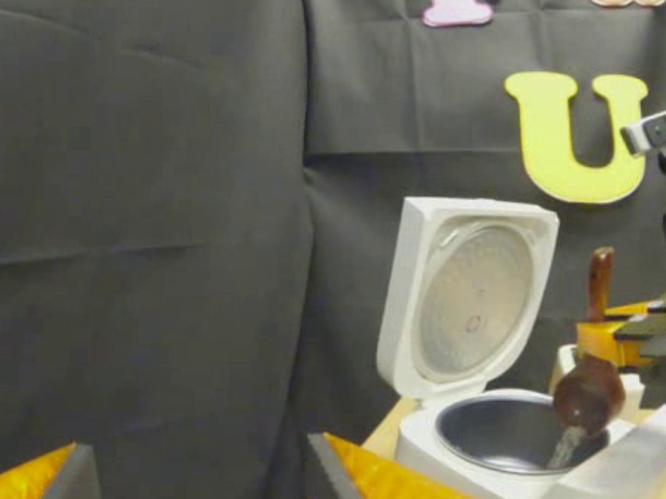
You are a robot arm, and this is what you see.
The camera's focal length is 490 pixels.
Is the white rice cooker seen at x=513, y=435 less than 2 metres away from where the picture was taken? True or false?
true
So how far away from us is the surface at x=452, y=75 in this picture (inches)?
The camera is 45.2 inches from the surface at x=452, y=75.
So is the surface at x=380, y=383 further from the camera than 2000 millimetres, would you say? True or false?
false
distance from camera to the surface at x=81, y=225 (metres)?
Maybe 0.680 metres.
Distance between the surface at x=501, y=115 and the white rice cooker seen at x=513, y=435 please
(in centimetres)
~83.1 centimetres
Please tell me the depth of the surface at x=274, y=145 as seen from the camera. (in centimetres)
Around 115.7 centimetres.
